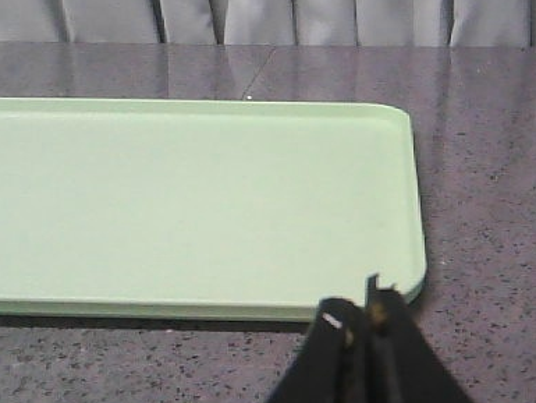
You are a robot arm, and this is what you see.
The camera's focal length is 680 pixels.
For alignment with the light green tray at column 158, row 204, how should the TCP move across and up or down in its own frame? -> It's 11 cm left and 8 cm down in the gripper's frame.
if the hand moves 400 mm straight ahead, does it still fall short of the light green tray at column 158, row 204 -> no
